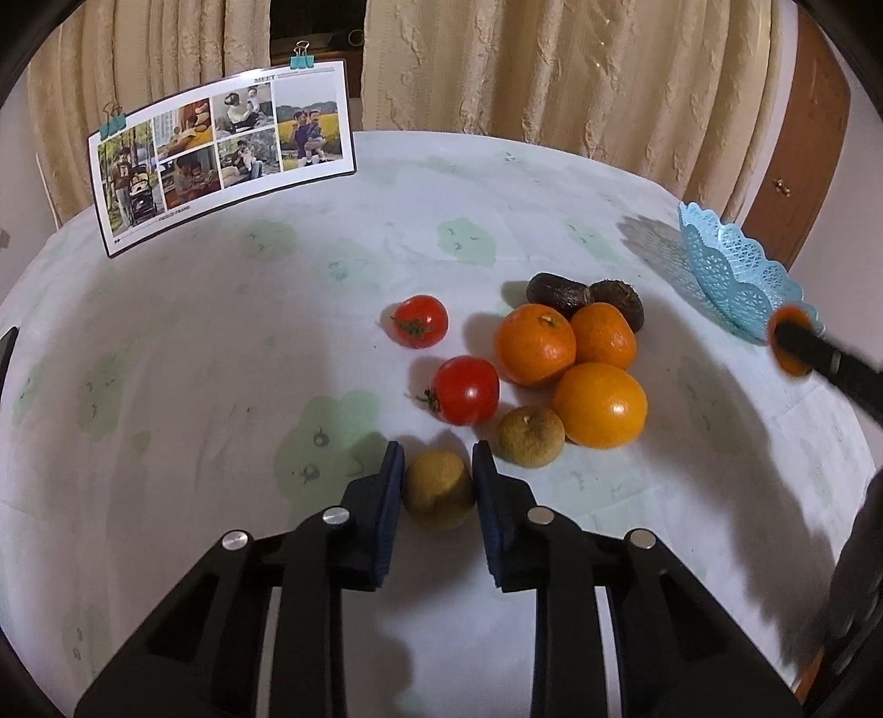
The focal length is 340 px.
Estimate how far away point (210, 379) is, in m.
0.141
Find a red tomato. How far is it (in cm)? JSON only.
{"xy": [421, 317], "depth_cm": 15.5}
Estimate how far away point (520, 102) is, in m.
0.515
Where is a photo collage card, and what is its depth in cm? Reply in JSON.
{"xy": [200, 151], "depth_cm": 22.0}
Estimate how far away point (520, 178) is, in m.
0.356
